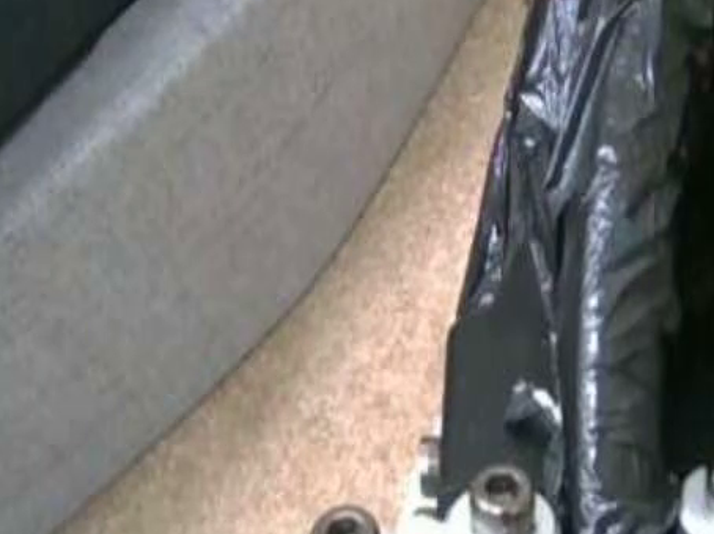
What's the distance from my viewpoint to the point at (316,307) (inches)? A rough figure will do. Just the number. 21
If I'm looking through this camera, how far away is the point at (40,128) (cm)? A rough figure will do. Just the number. 37
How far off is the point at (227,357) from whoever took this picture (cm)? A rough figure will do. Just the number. 51
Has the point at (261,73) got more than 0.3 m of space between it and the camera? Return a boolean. True
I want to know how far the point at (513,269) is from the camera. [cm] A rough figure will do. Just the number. 13
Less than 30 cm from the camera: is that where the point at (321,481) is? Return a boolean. False
